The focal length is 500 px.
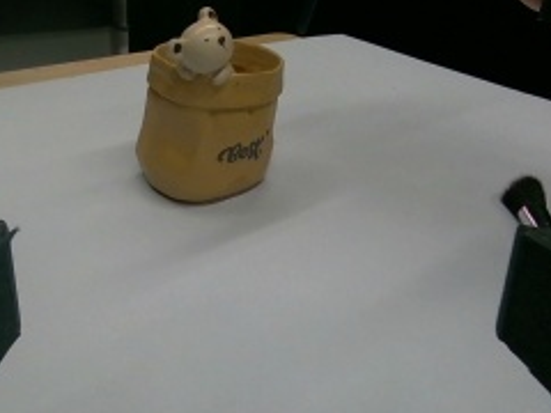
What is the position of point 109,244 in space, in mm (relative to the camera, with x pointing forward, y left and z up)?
(251, 87, -20)

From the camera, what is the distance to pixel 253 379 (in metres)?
0.195

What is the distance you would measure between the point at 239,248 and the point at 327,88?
0.944ft

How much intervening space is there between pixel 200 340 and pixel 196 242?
7.0 centimetres

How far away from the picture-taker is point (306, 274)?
25.7 centimetres

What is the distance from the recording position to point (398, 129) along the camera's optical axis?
1.432 feet

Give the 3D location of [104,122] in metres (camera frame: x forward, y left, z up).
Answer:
(0.373, 0.133, 0.065)

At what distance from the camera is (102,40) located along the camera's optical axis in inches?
70.66

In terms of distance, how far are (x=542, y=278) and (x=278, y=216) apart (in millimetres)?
213

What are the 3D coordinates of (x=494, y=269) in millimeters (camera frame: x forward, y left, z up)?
(286, -117, -34)

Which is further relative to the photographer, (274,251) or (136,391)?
(274,251)

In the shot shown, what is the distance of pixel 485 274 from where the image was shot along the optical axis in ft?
0.920

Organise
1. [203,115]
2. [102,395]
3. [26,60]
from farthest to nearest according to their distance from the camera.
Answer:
[26,60]
[203,115]
[102,395]

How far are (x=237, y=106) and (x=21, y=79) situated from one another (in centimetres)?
30.9

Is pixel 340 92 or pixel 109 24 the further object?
pixel 109 24

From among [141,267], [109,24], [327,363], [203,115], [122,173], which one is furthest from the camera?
[109,24]

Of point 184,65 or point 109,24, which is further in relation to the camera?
point 109,24

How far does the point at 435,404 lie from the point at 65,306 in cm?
15.8

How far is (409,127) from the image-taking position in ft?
1.463

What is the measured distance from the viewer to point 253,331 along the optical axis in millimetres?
217

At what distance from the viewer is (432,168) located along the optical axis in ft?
1.254

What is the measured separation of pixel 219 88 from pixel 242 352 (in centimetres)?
13.4

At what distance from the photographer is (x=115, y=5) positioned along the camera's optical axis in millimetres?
1753
